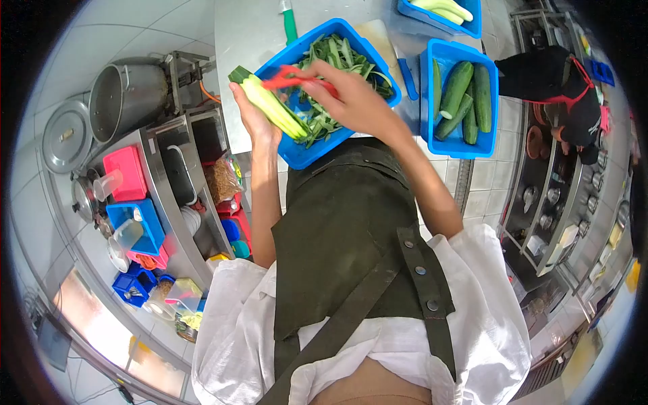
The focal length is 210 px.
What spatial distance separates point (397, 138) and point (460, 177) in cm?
190.8

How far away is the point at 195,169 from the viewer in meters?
0.837

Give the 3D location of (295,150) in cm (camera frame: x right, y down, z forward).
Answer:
(-8.2, -14.6, 48.6)

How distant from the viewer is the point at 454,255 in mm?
257

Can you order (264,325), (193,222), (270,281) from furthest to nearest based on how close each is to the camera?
(193,222)
(270,281)
(264,325)

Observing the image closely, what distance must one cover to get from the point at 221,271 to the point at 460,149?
0.666 metres

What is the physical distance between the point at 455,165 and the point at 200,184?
5.976 ft

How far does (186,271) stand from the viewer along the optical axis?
952 millimetres

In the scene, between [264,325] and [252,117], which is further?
[252,117]

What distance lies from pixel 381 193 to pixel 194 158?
3.073 feet

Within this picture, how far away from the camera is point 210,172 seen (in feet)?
3.727

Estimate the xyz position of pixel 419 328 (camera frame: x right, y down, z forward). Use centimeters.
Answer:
(9.1, 11.8, 16.9)

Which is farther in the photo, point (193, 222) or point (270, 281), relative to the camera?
point (193, 222)

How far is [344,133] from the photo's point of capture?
17.15 inches

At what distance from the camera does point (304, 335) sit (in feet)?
0.608

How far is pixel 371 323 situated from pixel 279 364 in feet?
0.340

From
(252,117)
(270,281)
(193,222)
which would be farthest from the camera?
(193,222)

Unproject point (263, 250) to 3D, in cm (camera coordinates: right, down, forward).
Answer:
(-13.4, 8.2, 40.7)

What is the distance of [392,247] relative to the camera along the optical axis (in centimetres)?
29.6

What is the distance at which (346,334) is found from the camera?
181 mm

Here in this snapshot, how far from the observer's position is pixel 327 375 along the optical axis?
0.135m

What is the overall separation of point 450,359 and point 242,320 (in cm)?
22.9
